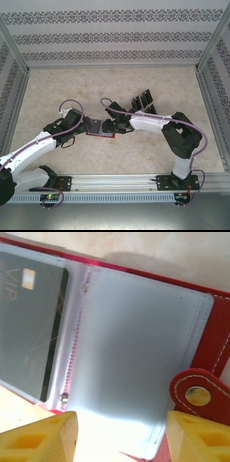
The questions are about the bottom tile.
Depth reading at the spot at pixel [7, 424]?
16.5 cm.
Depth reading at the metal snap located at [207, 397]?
7.8 cm.
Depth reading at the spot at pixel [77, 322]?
10.8 cm.
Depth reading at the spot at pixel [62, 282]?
10.5 cm.
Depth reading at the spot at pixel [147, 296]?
9.0 cm.
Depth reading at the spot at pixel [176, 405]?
8.6 cm.
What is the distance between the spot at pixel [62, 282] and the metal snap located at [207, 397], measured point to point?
9.3 cm.
